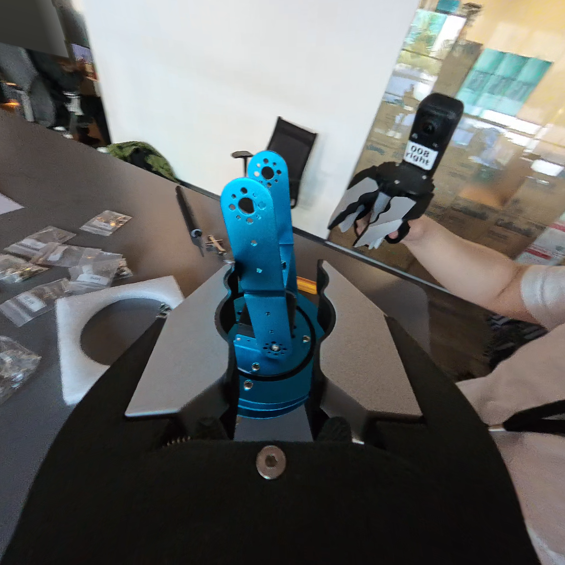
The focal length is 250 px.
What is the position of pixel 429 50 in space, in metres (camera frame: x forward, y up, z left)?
(1.732, 1.549, -0.985)

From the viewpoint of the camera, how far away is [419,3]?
159.3 cm

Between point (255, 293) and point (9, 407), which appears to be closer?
point (255, 293)

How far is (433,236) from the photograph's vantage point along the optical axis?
0.389 meters

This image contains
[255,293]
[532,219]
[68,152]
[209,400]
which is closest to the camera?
[209,400]

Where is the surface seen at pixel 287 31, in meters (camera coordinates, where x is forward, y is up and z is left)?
(1.871, 1.819, -0.037)

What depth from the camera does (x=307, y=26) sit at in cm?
181.9

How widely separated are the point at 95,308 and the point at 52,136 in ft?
1.806

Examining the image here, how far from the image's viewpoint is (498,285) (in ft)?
1.295

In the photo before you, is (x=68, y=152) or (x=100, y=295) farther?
(x=68, y=152)

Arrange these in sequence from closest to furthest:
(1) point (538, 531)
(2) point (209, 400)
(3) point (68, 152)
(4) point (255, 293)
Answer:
(2) point (209, 400) < (4) point (255, 293) < (1) point (538, 531) < (3) point (68, 152)

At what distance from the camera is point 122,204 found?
1.395 ft

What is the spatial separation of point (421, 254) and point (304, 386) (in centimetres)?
33.5

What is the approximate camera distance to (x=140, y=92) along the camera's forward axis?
8.333ft

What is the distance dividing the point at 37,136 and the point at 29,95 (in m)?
2.891

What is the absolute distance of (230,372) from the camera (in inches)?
2.85

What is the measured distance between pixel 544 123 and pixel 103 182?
101.71 inches

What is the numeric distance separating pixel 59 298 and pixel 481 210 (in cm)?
271.0

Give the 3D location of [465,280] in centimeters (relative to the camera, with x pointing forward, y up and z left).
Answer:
(40.7, 0.1, -29.2)

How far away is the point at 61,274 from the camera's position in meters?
0.294

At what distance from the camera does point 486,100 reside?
5.798 ft

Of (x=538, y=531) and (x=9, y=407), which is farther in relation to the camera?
(x=538, y=531)

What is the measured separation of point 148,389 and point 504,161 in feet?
8.687
